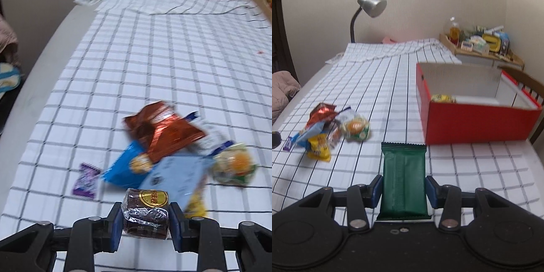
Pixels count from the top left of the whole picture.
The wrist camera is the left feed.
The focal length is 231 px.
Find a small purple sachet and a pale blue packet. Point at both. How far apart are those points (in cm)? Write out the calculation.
Small purple sachet: at (86, 179), depth ~ 27.3 cm
Pale blue packet: at (175, 177), depth ~ 23.0 cm
Offset in the image plane ~ 10.3 cm
Depth offset = 27.3 - 23.0 = 4.3 cm
Total distance = sqrt(offset in the image plane**2 + depth offset**2) = sqrt(10.3**2 + 4.3**2) = 11.2 cm
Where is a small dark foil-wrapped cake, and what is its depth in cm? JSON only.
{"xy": [145, 214], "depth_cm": 14.0}
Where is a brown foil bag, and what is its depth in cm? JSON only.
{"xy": [163, 129], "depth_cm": 27.6}
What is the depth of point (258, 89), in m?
0.45
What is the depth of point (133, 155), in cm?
27.6
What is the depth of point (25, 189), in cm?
26.3
